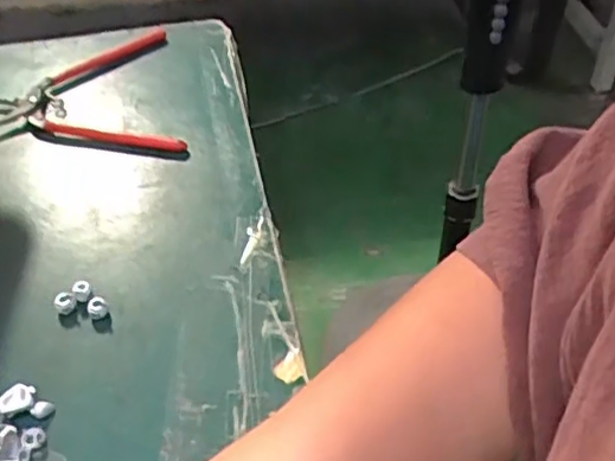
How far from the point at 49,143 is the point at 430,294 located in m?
0.289

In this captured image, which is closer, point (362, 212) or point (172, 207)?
point (172, 207)

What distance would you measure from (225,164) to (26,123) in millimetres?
142

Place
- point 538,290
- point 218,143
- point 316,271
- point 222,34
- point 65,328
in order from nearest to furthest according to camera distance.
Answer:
point 538,290 → point 65,328 → point 218,143 → point 222,34 → point 316,271

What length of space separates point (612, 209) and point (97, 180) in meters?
0.315

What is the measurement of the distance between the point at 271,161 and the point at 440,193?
0.369m

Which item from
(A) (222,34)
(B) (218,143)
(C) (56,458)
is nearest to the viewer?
(C) (56,458)

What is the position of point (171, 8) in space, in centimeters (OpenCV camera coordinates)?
(-33.6, -54.7, 178.7)

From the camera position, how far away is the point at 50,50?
56.2 cm

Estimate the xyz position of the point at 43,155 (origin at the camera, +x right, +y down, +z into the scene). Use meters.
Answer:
(-0.173, -0.049, 0.475)

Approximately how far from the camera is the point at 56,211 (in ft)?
1.436

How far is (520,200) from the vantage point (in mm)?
311

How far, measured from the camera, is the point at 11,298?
394 mm

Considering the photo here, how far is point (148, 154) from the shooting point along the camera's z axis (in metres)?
0.470

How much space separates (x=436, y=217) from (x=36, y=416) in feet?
4.014

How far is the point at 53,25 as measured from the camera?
193.9 cm

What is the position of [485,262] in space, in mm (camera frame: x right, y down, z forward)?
(77, 14, 314)

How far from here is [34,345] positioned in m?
0.369

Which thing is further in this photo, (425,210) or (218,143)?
(425,210)

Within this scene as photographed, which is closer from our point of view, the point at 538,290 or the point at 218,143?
the point at 538,290

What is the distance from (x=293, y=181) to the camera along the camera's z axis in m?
1.552

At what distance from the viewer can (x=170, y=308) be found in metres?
0.382

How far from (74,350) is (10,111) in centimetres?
21.6
